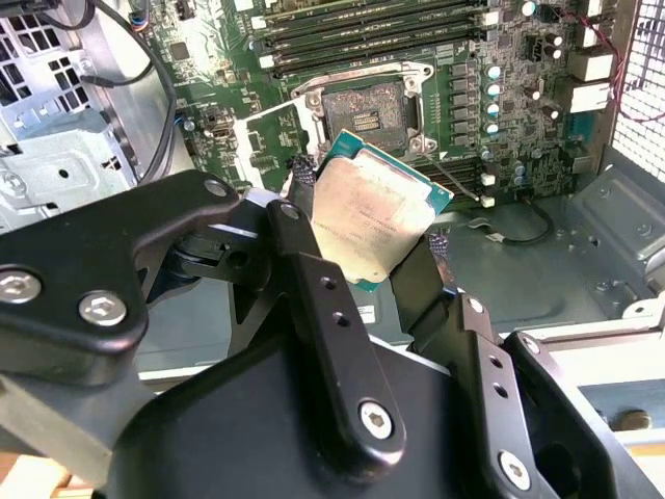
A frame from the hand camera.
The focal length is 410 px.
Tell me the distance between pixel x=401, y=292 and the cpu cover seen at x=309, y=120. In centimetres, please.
About 19.6 cm apart.

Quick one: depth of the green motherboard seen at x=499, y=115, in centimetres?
It's roughly 30.6 cm from the lens.

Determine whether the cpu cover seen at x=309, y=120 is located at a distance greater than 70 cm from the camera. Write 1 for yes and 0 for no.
0

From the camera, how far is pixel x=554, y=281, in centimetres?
I'd estimate 26.8 cm.

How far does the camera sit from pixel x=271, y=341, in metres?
It's roughly 0.076 m from the lens.

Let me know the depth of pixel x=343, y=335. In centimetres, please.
Approximately 7.4 cm.

